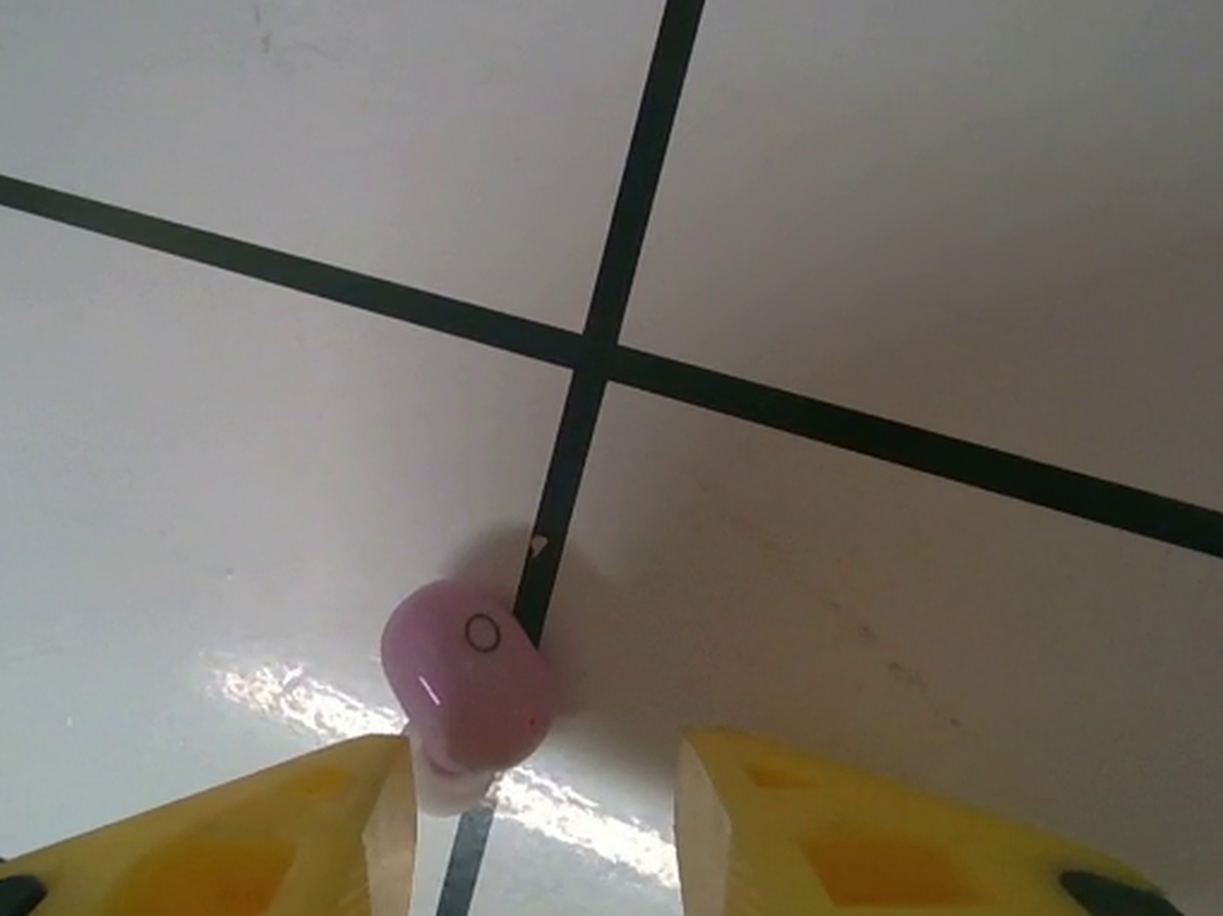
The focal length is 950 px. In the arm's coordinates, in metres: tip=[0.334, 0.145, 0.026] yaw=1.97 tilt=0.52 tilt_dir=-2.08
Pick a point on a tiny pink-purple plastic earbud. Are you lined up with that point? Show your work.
Tiny pink-purple plastic earbud: at (468, 679)
Spot straight below the gripper: (588, 728)
Gap right in the picture ≈ -0.010 m
Gap up in the picture ≈ 0.007 m
Picture right, in the arm's axes = (cos(yaw), sin(yaw)) = (cos(1.97), sin(1.97)) = (-0.389, 0.921)
Picture up, in the arm's axes = (-sin(yaw), cos(yaw)) = (-0.921, -0.389)
Move = gap right * picture right + gap up * picture up = -0.010 * (-0.389, 0.921) + 0.007 * (-0.921, -0.389) = (-0.003, -0.012) m
Target = tip + move = (0.334, 0.145) + (-0.003, -0.012) = (0.331, 0.133) m
Distance to move = sqrt((-0.003)^2 + (-0.012)^2) = 0.012 m
Lined up (within 0.02 m)? 0.012 < 0.02, so yes
